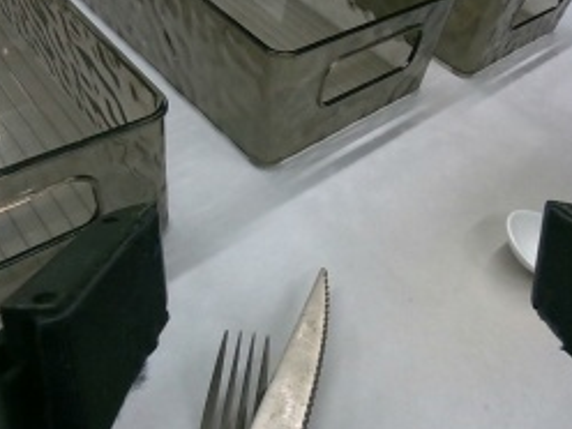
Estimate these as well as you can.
Seen from the camera, the serrated knife located at (289,377) lies at a depth of 19 cm.
From the viewpoint of this photo, the fork located at (229,395) is 20 cm away.
Point (118,222) lies at roughly 9 cm from the camera.
The distance between the lens and point (404,68) is 31 cm.
Between point (38,427) and point (520,72), the one lying at greater depth is point (520,72).
From where the picture was taken, point (324,146) is about 30 cm away.
